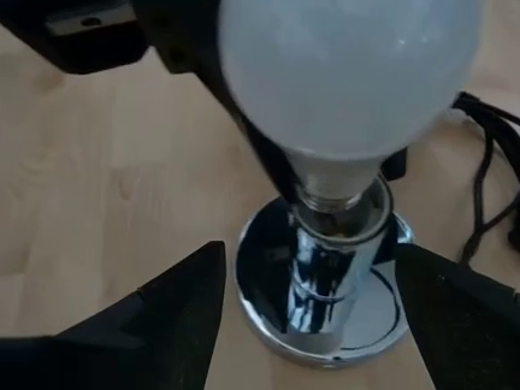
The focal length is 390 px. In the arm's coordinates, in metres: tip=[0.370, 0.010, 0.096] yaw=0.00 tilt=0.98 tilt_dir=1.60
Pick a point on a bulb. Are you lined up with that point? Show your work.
Bulb: at (347, 41)
Spot straight below the gripper: (302, 344)
Gap right in the picture: about 0.007 m
Gap up in the picture: about 0.020 m
Picture right, in the arm's axes = (cos(yaw), sin(yaw)) = (cos(0.00), sin(0.00)) = (1.000, 0.000)
Picture up, in the arm's axes = (-sin(yaw), cos(yaw)) = (0.000, 1.000)
Move = gap right * picture right + gap up * picture up = 0.007 * (1.000, 0.000) + 0.020 * (0.000, 1.000) = (0.007, 0.020) m
New position = tip + move = (0.370, 0.010) + (0.007, 0.020) = (0.377, 0.030) m
Length of the move = sqrt(0.007^2 + 0.020^2) = 0.021 m
Lined up (within 0.02 m)? 0.021 >= 0.02, so no
